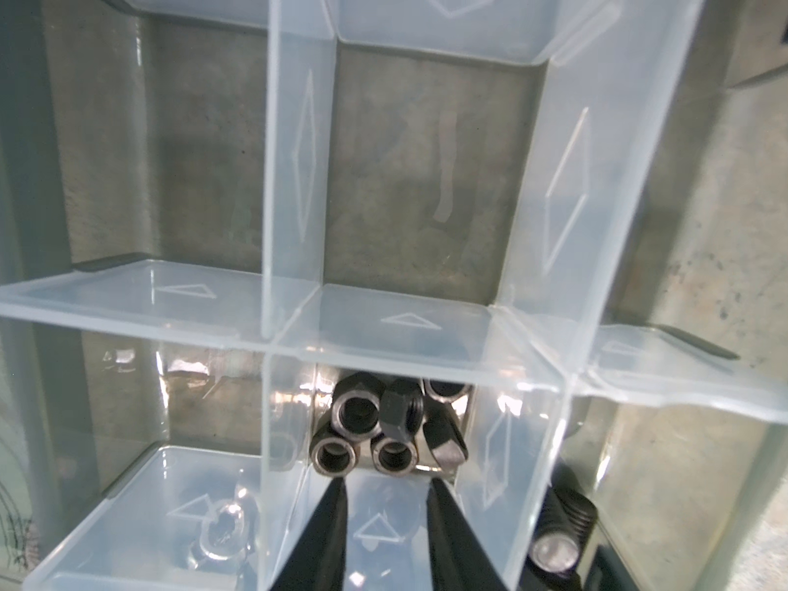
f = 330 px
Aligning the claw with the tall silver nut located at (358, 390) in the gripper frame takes 0.9 cm left and 0.7 cm up.
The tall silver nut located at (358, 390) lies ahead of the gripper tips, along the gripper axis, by 3.3 cm.
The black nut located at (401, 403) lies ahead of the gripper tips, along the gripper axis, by 2.8 cm.
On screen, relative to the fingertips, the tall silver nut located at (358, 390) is higher.
